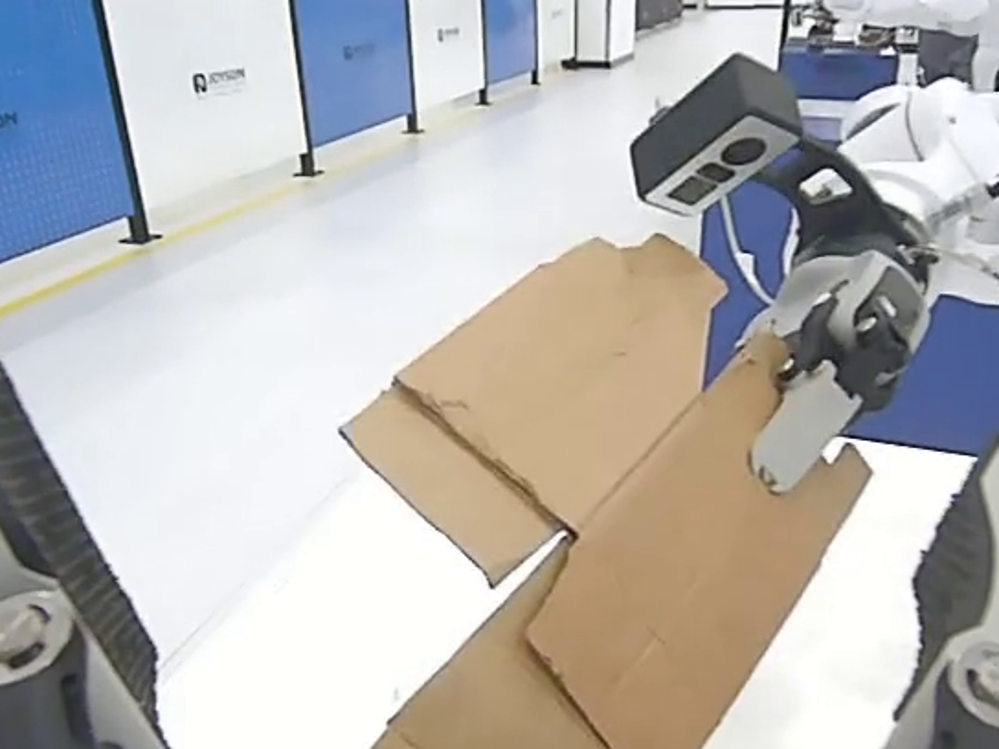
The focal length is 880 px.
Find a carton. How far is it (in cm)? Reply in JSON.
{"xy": [566, 410], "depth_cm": 29.8}
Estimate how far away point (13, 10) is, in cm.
298.1
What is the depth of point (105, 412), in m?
2.353
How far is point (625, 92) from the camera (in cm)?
616.8
